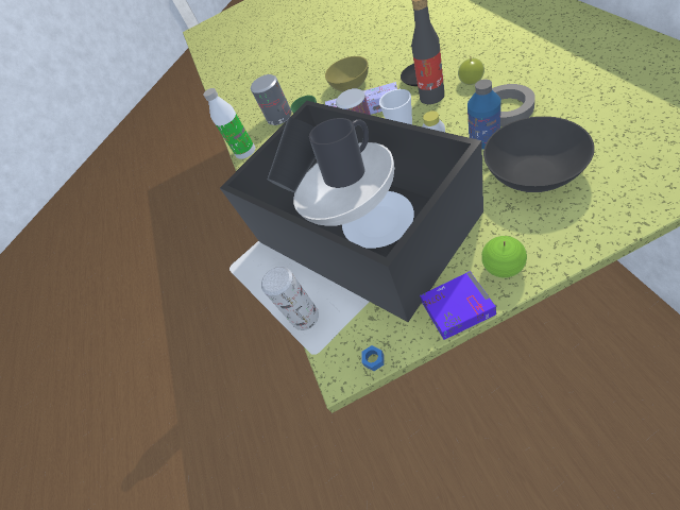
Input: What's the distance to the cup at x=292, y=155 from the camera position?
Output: The photo places the cup at x=292, y=155 at a depth of 72.8 cm.
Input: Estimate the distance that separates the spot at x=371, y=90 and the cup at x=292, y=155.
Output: The direct distance between the spot at x=371, y=90 and the cup at x=292, y=155 works out to 41.1 cm.
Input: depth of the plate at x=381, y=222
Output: Along the camera's viewing axis, the plate at x=381, y=222 is 81.5 cm out.
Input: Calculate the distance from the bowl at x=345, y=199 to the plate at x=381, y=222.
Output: Measured point to point, the bowl at x=345, y=199 and the plate at x=381, y=222 are 9.4 cm apart.
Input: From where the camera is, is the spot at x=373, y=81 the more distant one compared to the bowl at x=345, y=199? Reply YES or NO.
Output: YES
